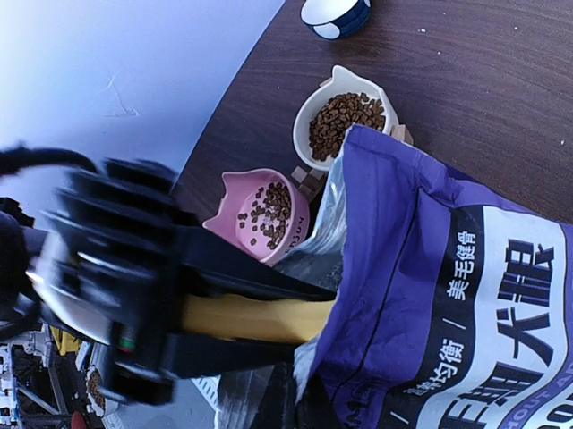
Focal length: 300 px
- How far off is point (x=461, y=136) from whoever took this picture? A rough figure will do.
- Approximately 30 cm.
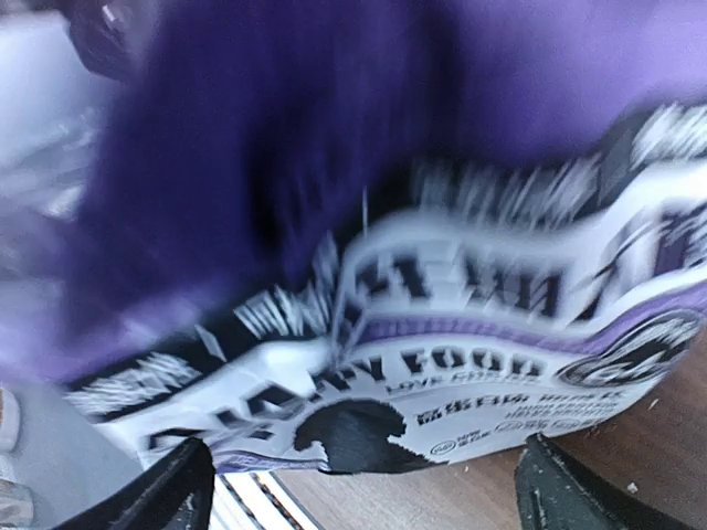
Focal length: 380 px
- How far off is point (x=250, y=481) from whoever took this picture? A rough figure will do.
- Approximately 29 cm.
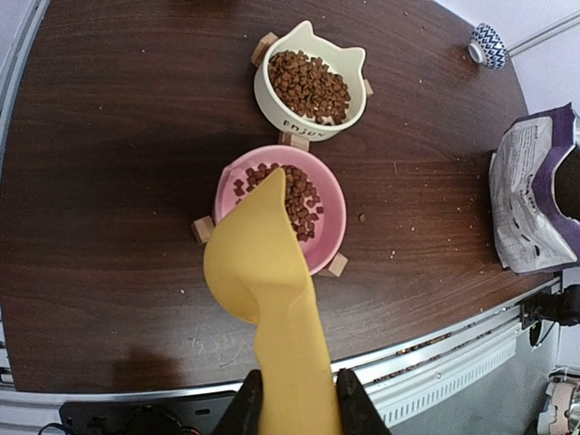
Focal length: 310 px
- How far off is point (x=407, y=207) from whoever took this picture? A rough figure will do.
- Approximately 41 cm.
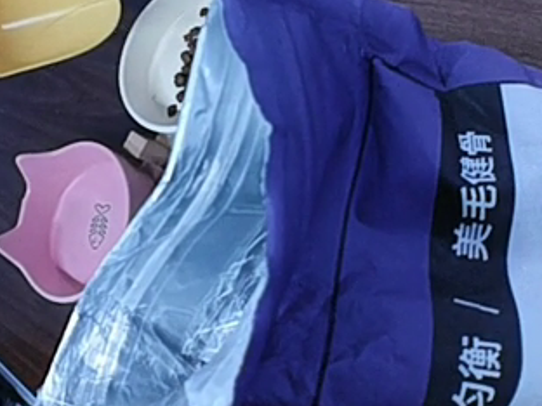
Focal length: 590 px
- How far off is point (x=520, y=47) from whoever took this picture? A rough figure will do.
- Approximately 34 cm.
